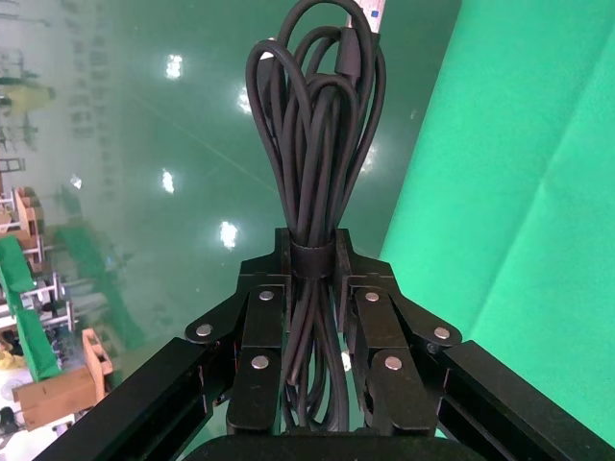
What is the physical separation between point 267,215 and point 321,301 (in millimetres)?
454

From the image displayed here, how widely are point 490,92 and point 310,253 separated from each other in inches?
10.70

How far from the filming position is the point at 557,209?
32.8 centimetres

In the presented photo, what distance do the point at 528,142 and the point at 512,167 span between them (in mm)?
23

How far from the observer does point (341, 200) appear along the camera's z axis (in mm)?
153

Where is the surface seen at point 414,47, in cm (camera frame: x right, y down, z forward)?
(9.7, -16.7, 38.7)

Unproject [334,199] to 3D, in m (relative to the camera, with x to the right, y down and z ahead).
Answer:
(0.010, -0.011, 0.151)

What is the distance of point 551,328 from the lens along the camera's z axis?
349 millimetres

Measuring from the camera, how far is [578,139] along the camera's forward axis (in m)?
0.310

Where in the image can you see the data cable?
(314,143)

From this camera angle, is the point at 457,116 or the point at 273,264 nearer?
the point at 273,264

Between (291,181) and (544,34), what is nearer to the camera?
(291,181)

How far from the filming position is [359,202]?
46.7 centimetres

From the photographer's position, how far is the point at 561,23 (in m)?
0.303

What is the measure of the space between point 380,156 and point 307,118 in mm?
311

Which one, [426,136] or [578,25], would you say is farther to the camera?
[426,136]

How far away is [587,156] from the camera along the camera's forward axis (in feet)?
1.009

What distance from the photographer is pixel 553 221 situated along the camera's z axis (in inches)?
13.06
